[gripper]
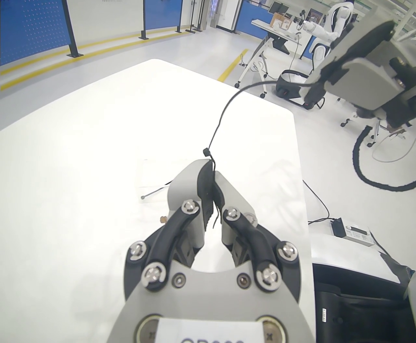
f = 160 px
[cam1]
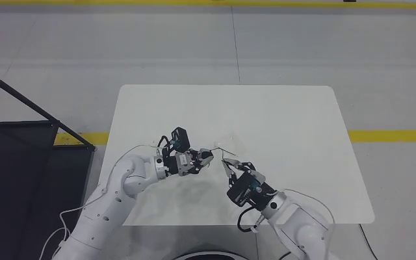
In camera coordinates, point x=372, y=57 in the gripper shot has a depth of 70 mm.
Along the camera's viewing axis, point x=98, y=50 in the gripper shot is 1927 mm out.
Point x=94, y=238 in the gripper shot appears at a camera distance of 193 mm.
